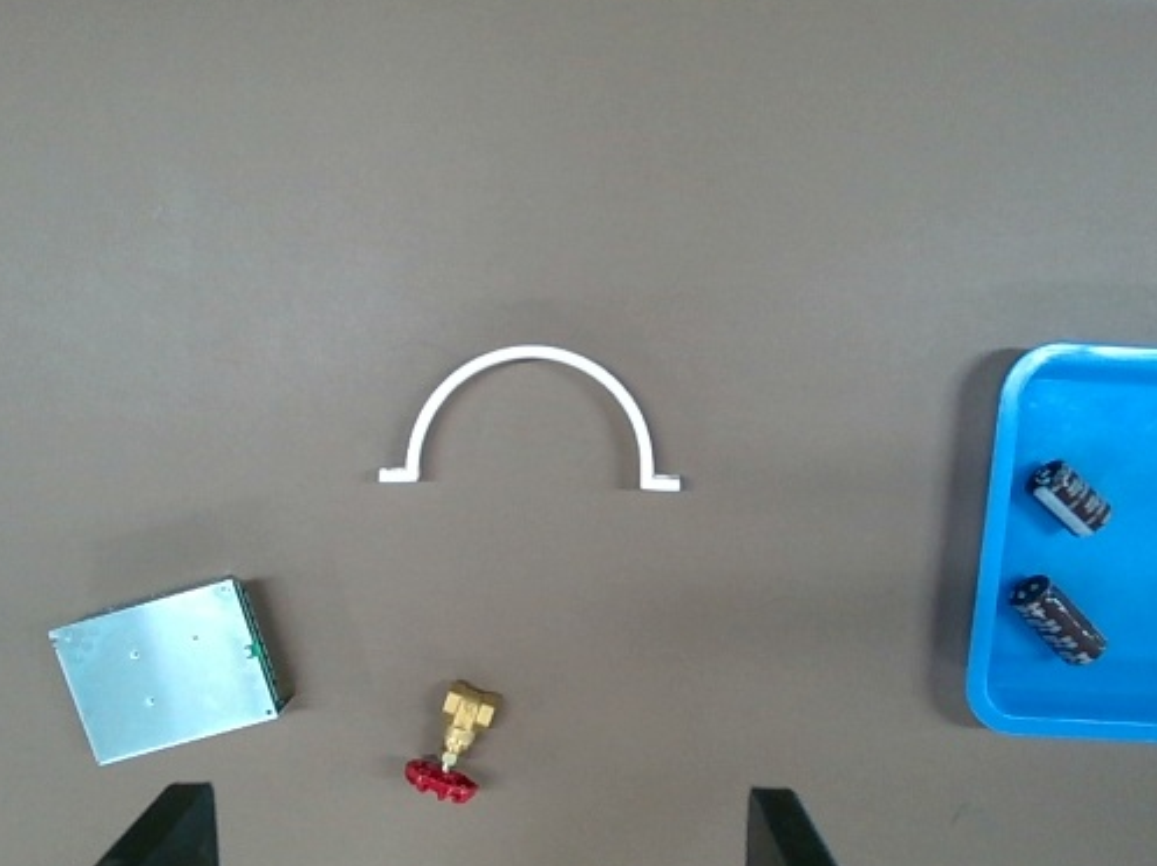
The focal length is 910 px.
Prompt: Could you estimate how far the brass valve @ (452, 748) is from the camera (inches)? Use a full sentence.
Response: From the viewpoint of this photo, the brass valve @ (452, 748) is 24.2 inches away.

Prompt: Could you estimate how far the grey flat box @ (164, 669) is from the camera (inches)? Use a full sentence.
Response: From the viewpoint of this photo, the grey flat box @ (164, 669) is 23.5 inches away.

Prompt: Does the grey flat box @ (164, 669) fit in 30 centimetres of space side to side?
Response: yes

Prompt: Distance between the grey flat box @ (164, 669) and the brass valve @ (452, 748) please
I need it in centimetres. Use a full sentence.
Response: The grey flat box @ (164, 669) and the brass valve @ (452, 748) sit about 19.9 centimetres from each other.

